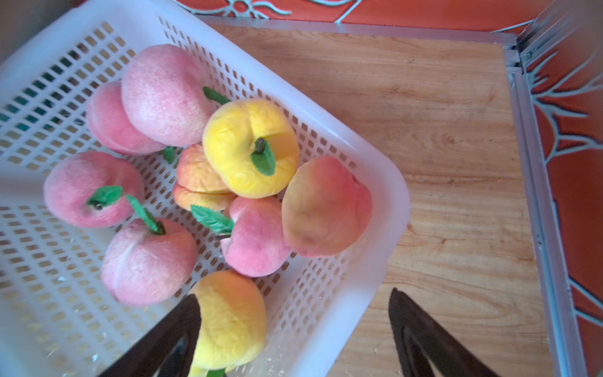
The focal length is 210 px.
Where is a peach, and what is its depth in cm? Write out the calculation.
Position in the image: (327, 202)
Opposite edges: (289, 244), (354, 176)
Apparent size = sqrt((354 - 289)**2 + (244 - 176)**2) = 94 px
Actual size ~ 6.8 cm
Depth = focal length * actual size / apparent size = 210 * 6.8 / 94 = 15.2 cm
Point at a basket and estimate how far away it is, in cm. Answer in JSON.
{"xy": [67, 330], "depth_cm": 16.2}
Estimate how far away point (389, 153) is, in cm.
27.5
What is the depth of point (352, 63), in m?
0.310
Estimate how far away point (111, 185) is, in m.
0.210
